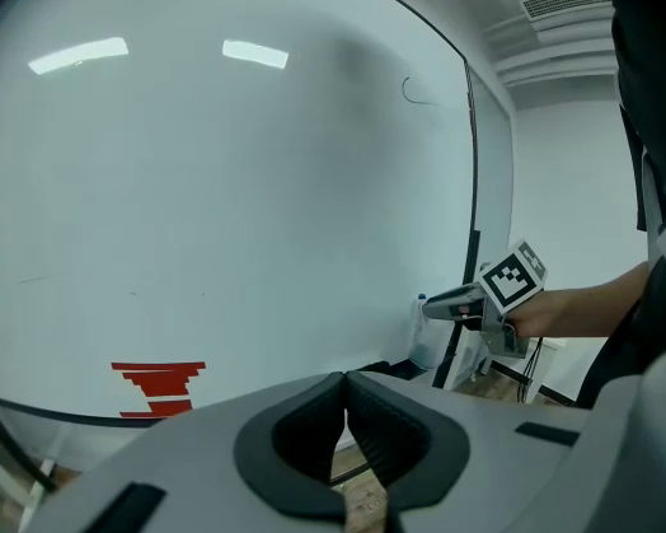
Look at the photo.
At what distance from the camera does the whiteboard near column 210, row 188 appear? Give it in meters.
0.183 metres
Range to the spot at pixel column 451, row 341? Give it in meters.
0.471 metres
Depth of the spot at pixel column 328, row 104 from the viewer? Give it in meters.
0.223 metres
